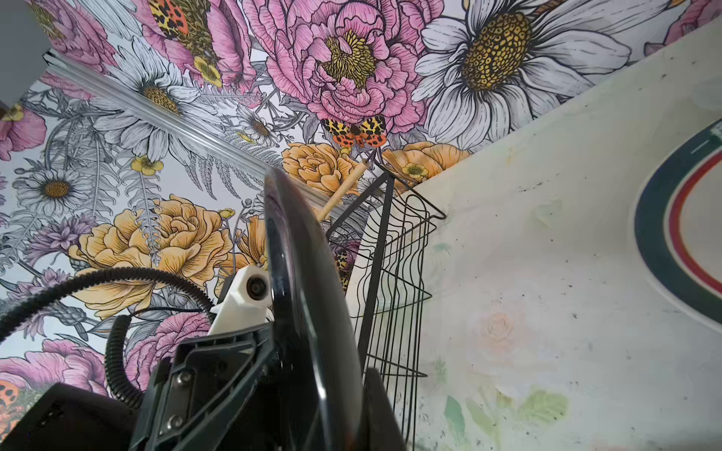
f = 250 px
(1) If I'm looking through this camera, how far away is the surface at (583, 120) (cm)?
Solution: 34.0 centimeters
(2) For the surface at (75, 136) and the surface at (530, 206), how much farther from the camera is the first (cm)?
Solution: 29.1 centimeters
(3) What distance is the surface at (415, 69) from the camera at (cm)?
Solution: 41.3 centimeters
